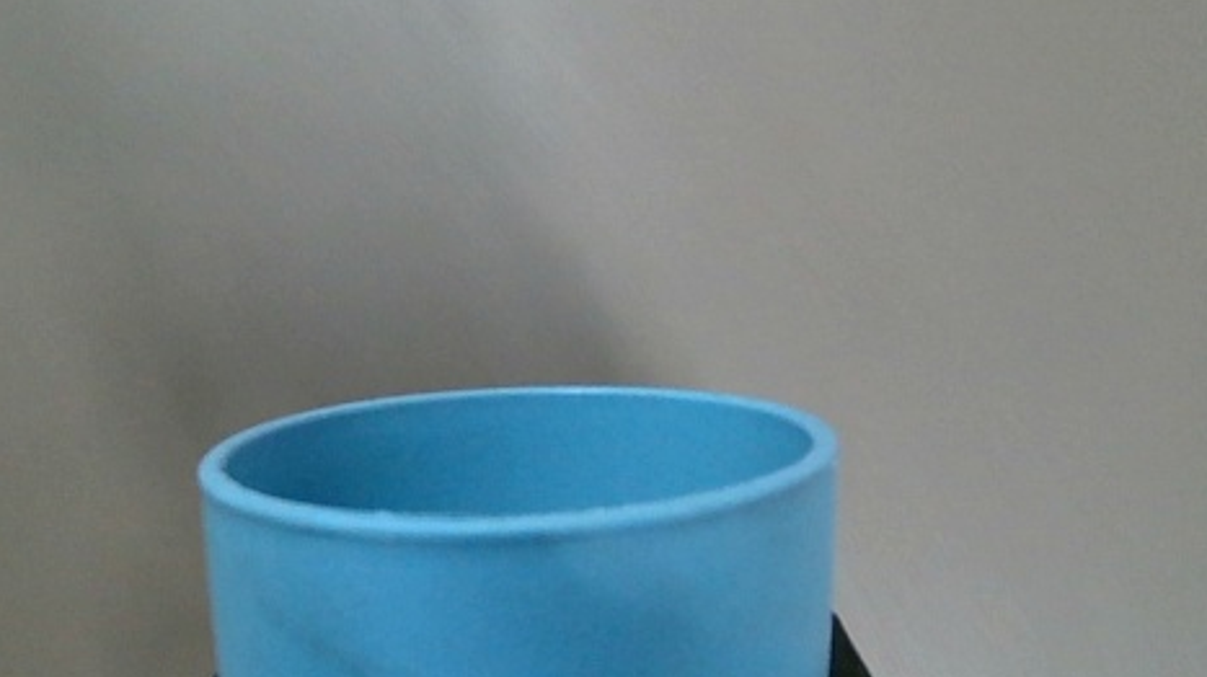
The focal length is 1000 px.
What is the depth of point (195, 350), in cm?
23.4
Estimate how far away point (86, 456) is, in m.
0.229
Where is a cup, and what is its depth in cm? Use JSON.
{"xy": [523, 618], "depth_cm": 9.0}
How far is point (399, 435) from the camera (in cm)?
15.3
